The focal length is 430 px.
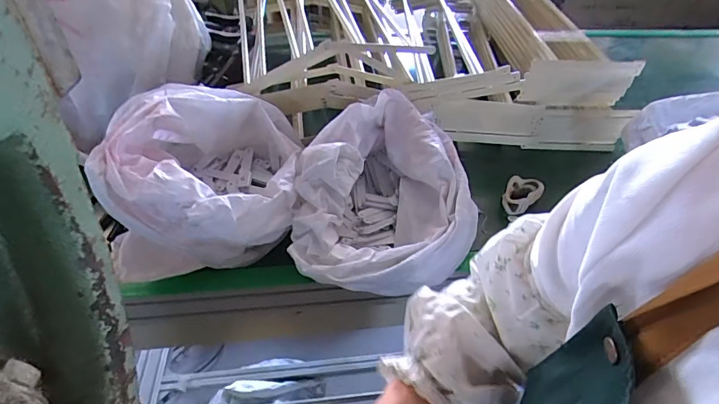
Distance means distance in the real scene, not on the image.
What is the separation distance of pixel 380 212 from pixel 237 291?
29.1 centimetres

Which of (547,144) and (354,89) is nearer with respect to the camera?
(354,89)

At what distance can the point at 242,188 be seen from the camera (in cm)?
81.8

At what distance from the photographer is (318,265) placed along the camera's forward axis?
2.105 ft

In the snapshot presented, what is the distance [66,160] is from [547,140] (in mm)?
1029

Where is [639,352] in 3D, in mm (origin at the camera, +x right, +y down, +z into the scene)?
(131, 70, 196)

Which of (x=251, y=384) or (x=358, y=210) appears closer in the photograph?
(x=358, y=210)

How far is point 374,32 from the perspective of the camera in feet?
5.338

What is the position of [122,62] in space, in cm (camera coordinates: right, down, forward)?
(-51.0, -30.1, 97.0)

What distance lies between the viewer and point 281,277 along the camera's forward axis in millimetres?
731

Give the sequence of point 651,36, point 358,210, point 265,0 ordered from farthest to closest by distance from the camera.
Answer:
point 651,36
point 265,0
point 358,210

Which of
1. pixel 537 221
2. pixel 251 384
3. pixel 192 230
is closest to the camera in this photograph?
pixel 537 221

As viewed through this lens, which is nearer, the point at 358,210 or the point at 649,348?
the point at 649,348

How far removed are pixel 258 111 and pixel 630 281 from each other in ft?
2.373

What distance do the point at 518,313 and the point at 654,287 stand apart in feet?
0.511

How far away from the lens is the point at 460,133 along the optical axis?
1014 millimetres

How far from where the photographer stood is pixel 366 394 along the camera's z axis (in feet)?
4.171

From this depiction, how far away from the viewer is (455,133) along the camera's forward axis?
1017mm

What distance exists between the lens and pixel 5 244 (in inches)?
6.49

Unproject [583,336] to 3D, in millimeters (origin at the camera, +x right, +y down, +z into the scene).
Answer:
(119, 72, 225)

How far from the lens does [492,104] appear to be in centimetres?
93.5

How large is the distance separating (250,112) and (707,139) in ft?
2.393

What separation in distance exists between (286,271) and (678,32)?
1.916 meters
